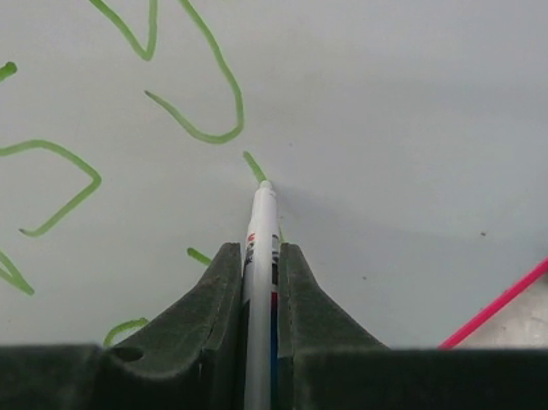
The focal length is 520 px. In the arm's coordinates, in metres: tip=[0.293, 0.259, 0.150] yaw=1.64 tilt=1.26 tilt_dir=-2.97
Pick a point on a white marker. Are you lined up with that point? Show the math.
White marker: at (263, 230)
Where the gripper would land, going straight down: (264, 258)
Error right in the picture ≈ -0.001 m
Error up in the picture ≈ 0.009 m
Picture right, in the arm's axes = (cos(yaw), sin(yaw)) = (cos(1.64), sin(1.64)) = (-0.069, 0.998)
Picture up, in the arm's axes = (-sin(yaw), cos(yaw)) = (-0.998, -0.069)
Move = error right × picture right + error up × picture up = -0.001 × (-0.069, 0.998) + 0.009 × (-0.998, -0.069) = (-0.009, -0.002) m
Target = tip + move = (0.293, 0.259) + (-0.009, -0.002) = (0.284, 0.257) m
Distance to move = √((-0.009)² + (-0.002)²) = 0.009 m
Lined up (within 0.02 m)? 0.009 < 0.02, so yes
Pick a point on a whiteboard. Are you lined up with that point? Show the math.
Whiteboard: at (450, 58)
Where the gripper would land, going straight down: (264, 258)
Error right in the picture ≈ 0.060 m
Error up in the picture ≈ 0.083 m
Picture right, in the arm's axes = (cos(yaw), sin(yaw)) = (cos(1.64), sin(1.64)) = (-0.069, 0.998)
Picture up, in the arm's axes = (-sin(yaw), cos(yaw)) = (-0.998, -0.069)
Move = error right × picture right + error up × picture up = 0.060 × (-0.069, 0.998) + 0.083 × (-0.998, -0.069) = (-0.087, 0.054) m
Target = tip + move = (0.293, 0.259) + (-0.087, 0.054) = (0.206, 0.313) m
Distance to move = √((-0.087)² + 0.054²) = 0.102 m
Lined up (within 0.02 m)? 0.102 ≥ 0.02, so no
